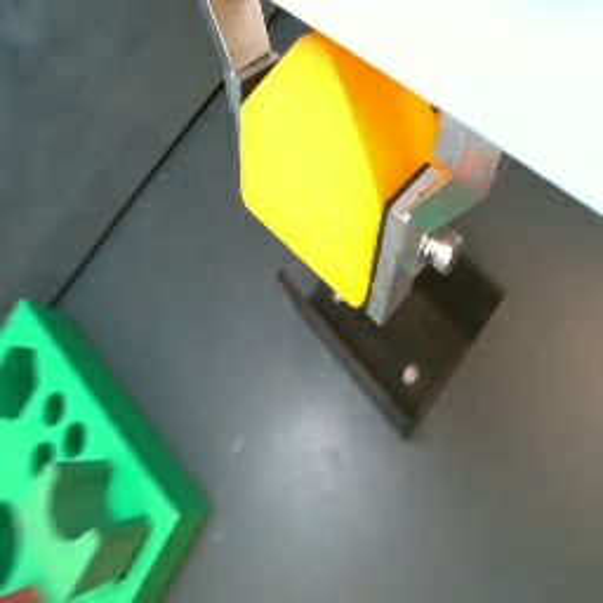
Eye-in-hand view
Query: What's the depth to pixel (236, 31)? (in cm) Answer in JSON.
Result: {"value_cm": 14}
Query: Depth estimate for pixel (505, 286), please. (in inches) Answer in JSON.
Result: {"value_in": 12}
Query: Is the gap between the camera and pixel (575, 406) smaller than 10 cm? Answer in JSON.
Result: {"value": false}
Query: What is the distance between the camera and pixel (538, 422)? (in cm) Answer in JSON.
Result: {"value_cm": 27}
